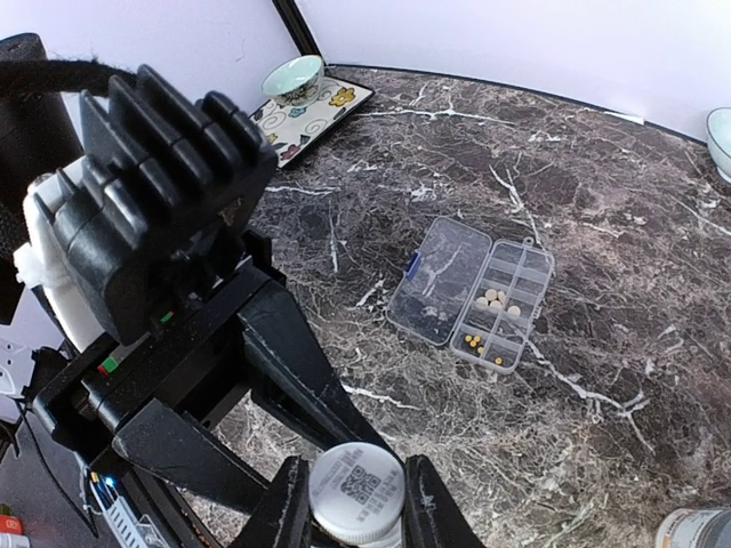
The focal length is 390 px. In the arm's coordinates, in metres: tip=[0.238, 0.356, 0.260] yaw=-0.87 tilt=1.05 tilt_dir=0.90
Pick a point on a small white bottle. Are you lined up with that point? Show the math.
Small white bottle: pixel (356, 478)
Spot straight below the gripper: (356, 473)
Error right in the image ≈ 0.002 m
Error up in the image ≈ -0.002 m
Image right, in the arm's axes = (cos(yaw), sin(yaw)) = (cos(-0.87), sin(-0.87)) = (0.645, -0.764)
Image up, in the arm's axes = (-sin(yaw), cos(yaw)) = (0.764, 0.645)
Move = error right × image right + error up × image up = 0.002 × (0.645, -0.764) + (-0.002) × (0.764, 0.645) = (0.000, -0.003) m
Goal = tip + move = (0.238, 0.356) + (0.000, -0.003) = (0.238, 0.353) m
Distance to move = √(0.000² + (-0.003)²) = 0.003 m
Lined up (within 0.02 m)? 0.003 < 0.02, so yes
